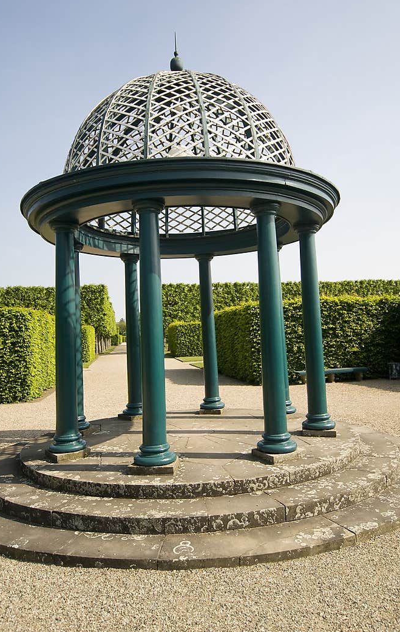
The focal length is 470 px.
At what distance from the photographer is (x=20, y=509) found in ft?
15.7

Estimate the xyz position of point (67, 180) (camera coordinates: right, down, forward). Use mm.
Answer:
(-1560, -1595, 5420)

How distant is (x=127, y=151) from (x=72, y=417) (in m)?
3.54

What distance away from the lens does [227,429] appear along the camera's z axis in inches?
288

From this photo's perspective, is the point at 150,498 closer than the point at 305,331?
Yes

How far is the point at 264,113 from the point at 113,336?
53.3m

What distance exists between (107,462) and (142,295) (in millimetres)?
2087

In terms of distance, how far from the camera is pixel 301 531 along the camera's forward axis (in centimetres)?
421

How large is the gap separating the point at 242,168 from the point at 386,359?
13.5m

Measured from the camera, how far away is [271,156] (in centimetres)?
635

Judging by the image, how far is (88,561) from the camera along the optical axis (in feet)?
12.8

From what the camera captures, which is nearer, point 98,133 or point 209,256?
point 98,133

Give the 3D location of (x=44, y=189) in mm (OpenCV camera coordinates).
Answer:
(-1911, -1560, 5680)

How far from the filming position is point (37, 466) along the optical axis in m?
5.67

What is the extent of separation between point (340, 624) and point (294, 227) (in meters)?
5.20

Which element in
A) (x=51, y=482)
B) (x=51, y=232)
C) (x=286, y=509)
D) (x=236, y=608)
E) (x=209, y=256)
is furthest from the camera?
(x=209, y=256)

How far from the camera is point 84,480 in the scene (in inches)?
196

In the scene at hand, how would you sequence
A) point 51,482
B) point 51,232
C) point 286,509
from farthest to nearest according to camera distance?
1. point 51,232
2. point 51,482
3. point 286,509

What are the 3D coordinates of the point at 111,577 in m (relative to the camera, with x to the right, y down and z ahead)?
(-0.70, 2.06, 3.70)

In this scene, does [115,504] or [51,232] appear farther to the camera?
[51,232]

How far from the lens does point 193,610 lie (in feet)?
10.7

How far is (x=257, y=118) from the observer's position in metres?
6.39

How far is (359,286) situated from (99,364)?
55.3ft
